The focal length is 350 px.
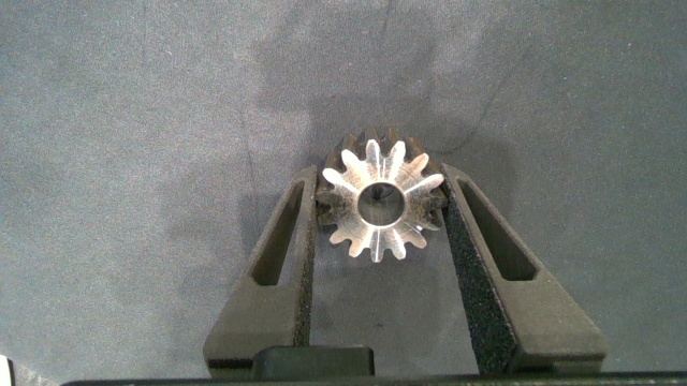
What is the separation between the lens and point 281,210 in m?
0.099

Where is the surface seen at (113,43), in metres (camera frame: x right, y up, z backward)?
(-0.080, 0.051, -0.118)

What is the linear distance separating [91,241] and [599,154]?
20.4cm

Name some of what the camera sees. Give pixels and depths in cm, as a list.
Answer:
- half-hidden gear (382, 201): 12.0 cm

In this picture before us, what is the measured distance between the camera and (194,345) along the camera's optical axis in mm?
166

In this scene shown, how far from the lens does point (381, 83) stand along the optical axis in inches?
4.66

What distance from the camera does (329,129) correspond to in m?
0.125

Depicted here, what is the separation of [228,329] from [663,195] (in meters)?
0.156

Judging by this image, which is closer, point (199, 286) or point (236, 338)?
point (236, 338)

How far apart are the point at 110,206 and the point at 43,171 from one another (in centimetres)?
2.7

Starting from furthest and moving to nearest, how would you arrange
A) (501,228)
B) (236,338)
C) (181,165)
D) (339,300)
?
(339,300)
(181,165)
(501,228)
(236,338)

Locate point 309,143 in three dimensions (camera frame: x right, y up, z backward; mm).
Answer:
(-14, 18, -127)

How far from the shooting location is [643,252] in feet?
0.454

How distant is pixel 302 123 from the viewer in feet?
0.409

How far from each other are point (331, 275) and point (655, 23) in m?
0.141

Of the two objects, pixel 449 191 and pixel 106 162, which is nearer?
pixel 449 191

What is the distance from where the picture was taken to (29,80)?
0.123m

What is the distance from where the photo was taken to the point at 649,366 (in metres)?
0.160
